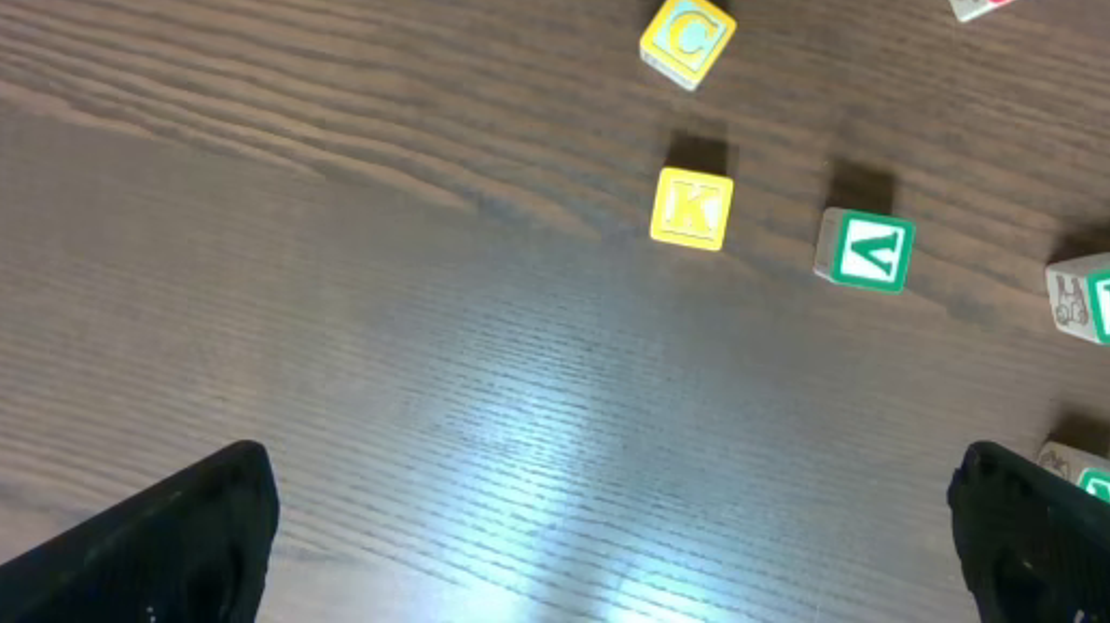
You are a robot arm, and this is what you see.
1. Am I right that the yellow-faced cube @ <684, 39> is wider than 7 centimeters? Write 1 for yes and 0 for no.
0
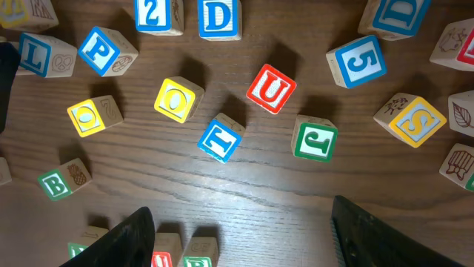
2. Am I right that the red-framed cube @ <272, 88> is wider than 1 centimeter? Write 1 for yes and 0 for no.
1
